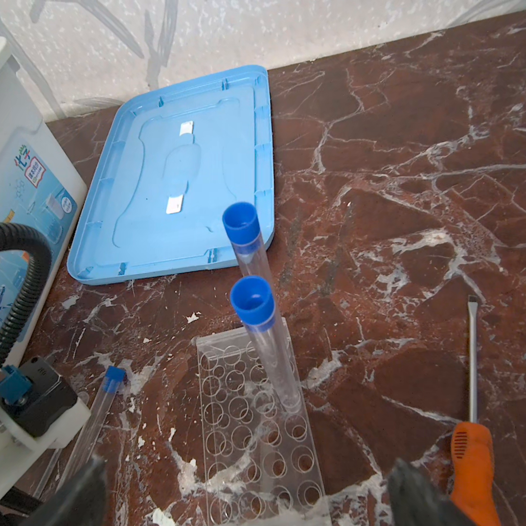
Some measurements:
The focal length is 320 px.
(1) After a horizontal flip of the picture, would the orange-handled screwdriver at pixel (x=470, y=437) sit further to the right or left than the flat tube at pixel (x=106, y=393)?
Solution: left
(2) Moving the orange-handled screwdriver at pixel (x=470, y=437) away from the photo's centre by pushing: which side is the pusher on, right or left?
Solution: left
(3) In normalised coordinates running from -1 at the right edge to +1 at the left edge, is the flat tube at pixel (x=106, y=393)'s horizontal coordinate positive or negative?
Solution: positive
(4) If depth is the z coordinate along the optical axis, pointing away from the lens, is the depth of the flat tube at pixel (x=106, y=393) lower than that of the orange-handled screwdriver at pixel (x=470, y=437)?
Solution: no
